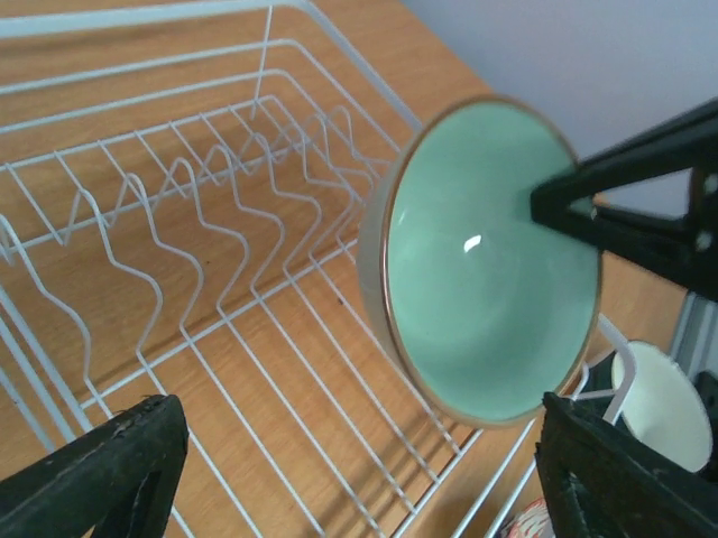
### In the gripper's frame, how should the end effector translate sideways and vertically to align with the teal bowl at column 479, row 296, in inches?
Shift 2.2 in to the right and 1.3 in down.

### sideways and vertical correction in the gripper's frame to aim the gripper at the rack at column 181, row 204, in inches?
The alignment correction needed for the rack at column 181, row 204 in the gripper's frame is 5.9 in to the left and 1.6 in down.

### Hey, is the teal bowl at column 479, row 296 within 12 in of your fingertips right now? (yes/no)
Yes.

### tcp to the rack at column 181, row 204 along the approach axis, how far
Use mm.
274 mm.

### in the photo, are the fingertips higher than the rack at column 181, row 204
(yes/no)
No.

